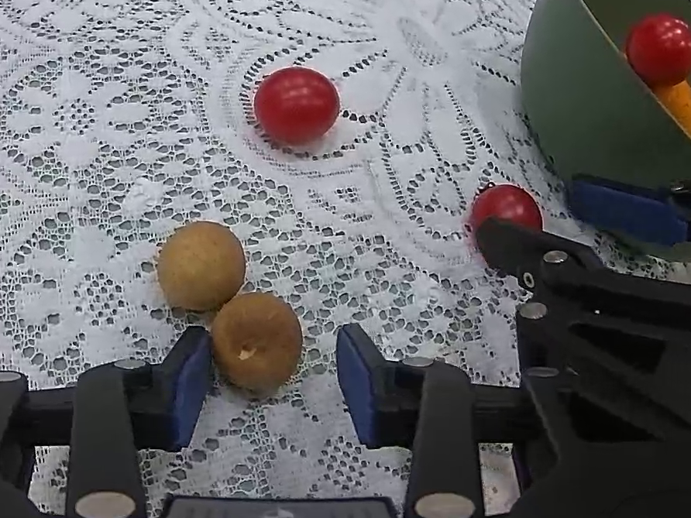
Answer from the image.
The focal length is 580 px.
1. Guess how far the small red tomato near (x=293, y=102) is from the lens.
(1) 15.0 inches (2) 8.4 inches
(2) 8.4 inches
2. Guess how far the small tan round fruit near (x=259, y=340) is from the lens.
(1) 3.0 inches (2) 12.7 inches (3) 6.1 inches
(3) 6.1 inches
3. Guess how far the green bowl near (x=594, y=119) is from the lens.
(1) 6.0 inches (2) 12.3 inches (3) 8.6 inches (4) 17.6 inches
(3) 8.6 inches
